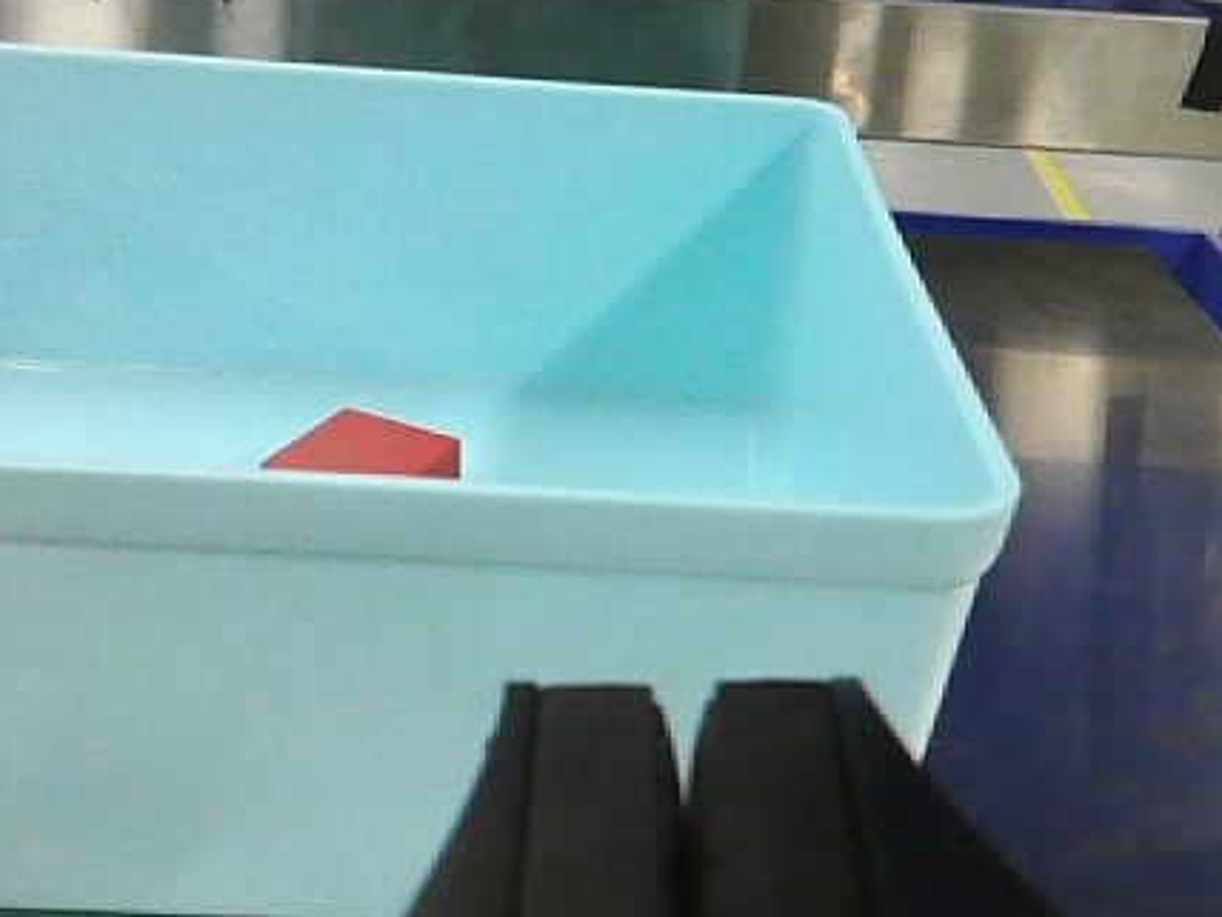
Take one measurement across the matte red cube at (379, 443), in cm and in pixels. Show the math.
Actual size ≈ 3.9 cm
Edge pixels: (296, 439), (462, 447)
Apparent size = √((462 - 296)² + (447 - 439)²) = 166 px
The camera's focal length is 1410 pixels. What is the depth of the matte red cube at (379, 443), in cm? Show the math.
Distance from the camera = focal length × actual size / apparent size = 1410 × 3.9 / 166 = 33.1 cm
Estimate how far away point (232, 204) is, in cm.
42.5
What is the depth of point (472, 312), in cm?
44.2
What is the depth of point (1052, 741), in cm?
33.0
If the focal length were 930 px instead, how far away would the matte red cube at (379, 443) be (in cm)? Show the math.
Distance from the camera = focal length × actual size / apparent size = 930 × 3.9 / 166 = 21.8 cm
